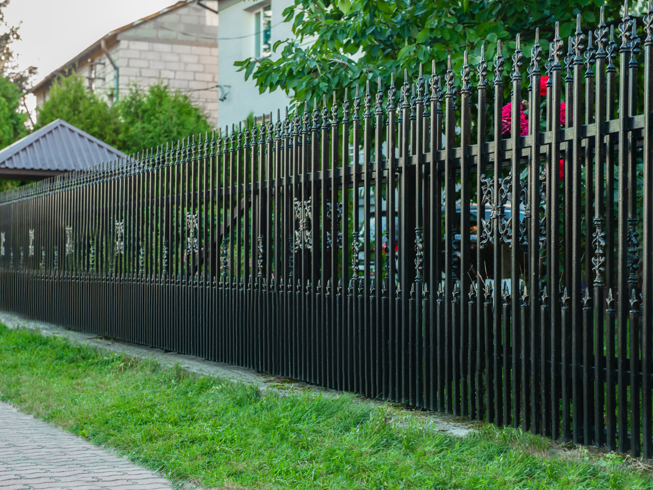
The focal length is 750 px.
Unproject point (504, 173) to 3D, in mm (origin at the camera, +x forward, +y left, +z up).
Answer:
(6517, -1547, 622)

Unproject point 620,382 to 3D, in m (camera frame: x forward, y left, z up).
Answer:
(3.93, -1.54, -0.72)

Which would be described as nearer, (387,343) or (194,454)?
(194,454)

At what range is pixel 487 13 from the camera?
7.17m

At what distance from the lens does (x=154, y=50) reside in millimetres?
25266

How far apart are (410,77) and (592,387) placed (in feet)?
12.4

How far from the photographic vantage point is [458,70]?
6.84 metres

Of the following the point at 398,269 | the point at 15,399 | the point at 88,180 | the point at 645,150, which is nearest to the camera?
the point at 645,150

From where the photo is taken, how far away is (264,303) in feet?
22.0

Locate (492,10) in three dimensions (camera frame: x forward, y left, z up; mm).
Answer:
(7209, -1598, 2263)

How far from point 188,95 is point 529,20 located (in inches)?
764

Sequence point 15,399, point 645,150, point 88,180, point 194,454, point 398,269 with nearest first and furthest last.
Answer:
point 645,150, point 194,454, point 398,269, point 15,399, point 88,180

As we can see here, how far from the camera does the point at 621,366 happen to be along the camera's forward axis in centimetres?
392

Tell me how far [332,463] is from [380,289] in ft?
5.54

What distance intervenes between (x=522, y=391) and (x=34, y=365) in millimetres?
5744

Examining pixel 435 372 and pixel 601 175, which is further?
pixel 435 372

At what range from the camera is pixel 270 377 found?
663 centimetres

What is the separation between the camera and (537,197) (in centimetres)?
435

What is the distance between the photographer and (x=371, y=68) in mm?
7359

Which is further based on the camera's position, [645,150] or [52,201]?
[52,201]

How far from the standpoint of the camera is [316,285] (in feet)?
20.2

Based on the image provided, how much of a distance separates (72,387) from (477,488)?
174 inches

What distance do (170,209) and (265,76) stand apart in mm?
1819
